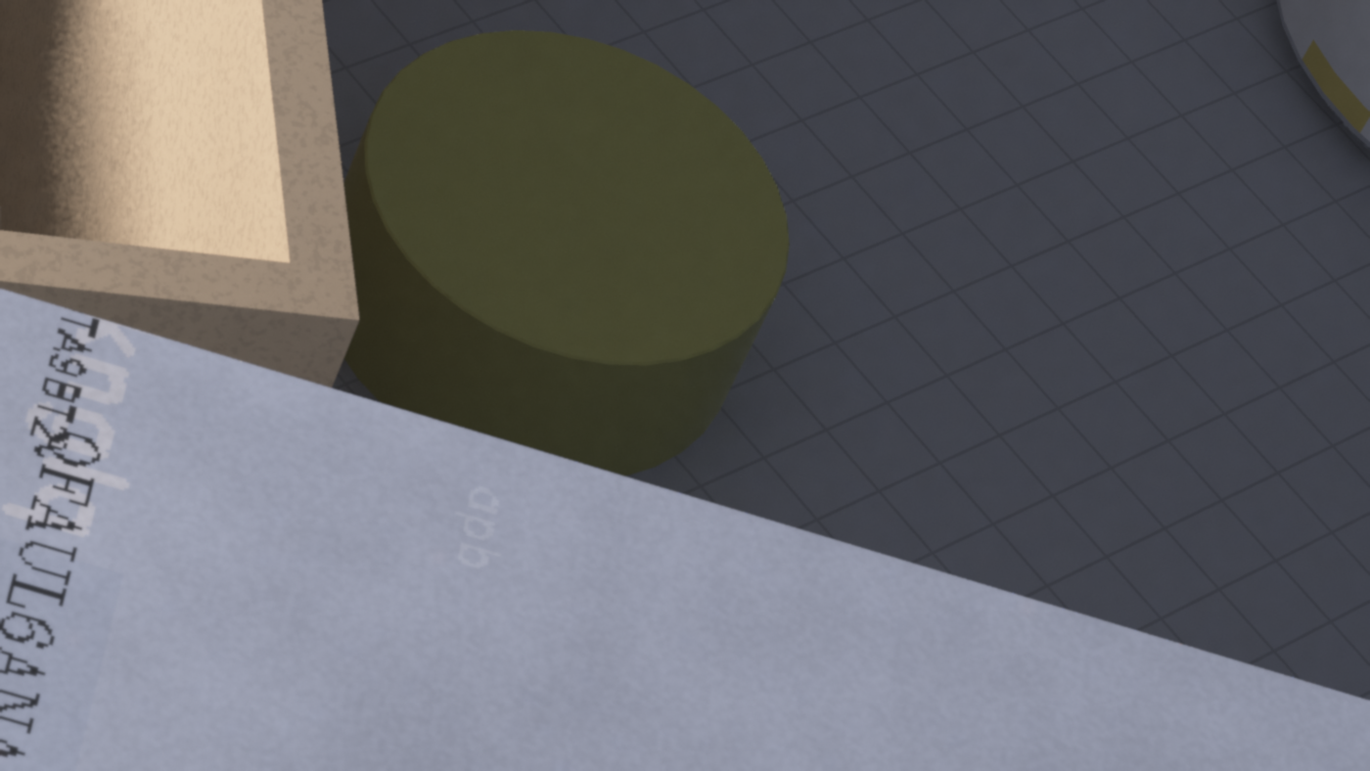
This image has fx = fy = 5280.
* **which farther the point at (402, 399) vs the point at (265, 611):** the point at (402, 399)
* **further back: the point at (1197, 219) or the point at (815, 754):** the point at (1197, 219)
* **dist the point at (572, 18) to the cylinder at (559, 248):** 7.6 centimetres
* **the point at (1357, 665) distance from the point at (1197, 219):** 8.2 centimetres
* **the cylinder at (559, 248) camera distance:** 70.1 centimetres
